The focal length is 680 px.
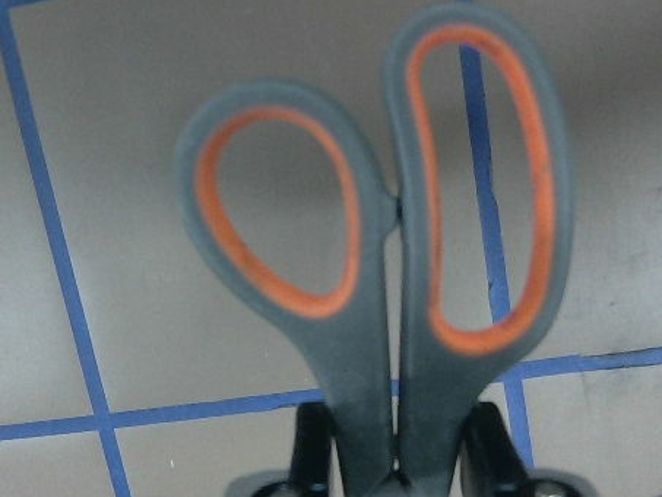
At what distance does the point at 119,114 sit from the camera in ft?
1.21

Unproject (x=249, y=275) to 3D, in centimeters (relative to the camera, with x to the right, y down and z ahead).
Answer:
(-1.7, 0.6, 14.3)

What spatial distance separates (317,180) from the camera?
1.183ft

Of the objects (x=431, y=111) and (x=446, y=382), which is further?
(x=431, y=111)

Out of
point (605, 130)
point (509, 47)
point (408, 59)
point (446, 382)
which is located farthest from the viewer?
point (605, 130)

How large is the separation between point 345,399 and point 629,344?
26.7cm

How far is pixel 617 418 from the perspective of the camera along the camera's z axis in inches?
14.33

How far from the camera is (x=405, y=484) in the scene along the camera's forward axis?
146 millimetres

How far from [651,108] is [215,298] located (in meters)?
0.25

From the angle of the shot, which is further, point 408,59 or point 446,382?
point 408,59

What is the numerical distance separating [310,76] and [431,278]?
235 millimetres

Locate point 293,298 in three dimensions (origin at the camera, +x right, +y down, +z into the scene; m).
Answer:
(-0.008, 0.010, 0.140)

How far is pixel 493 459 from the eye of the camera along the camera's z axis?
0.12 meters

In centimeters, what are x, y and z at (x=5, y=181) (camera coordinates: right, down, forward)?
(-17.9, -3.6, 38.3)

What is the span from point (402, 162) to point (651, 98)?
0.24 metres

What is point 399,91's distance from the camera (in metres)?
0.20

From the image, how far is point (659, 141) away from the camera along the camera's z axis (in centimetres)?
33.7

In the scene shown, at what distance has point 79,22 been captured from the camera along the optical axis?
36.2 centimetres

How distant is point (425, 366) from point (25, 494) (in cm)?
36.9

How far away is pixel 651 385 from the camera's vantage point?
359mm

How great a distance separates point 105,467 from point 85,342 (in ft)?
0.26

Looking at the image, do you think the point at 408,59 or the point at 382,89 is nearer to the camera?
the point at 408,59

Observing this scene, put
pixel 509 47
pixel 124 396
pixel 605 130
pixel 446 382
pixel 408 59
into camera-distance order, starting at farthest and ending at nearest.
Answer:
pixel 124 396, pixel 605 130, pixel 509 47, pixel 408 59, pixel 446 382
